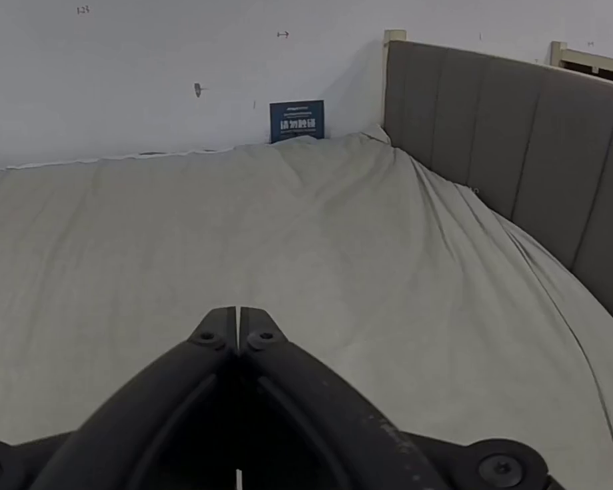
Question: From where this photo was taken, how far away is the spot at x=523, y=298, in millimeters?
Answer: 488 millimeters from the camera.

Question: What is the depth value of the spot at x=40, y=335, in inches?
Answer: I'd estimate 16.6 inches.

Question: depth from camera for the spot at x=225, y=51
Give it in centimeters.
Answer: Its depth is about 98.4 centimeters.

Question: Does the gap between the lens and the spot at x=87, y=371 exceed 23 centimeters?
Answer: yes

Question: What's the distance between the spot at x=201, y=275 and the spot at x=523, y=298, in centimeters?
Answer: They're about 46.7 centimeters apart.

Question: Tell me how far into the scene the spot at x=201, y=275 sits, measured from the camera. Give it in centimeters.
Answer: Roughly 55.7 centimeters from the viewpoint.

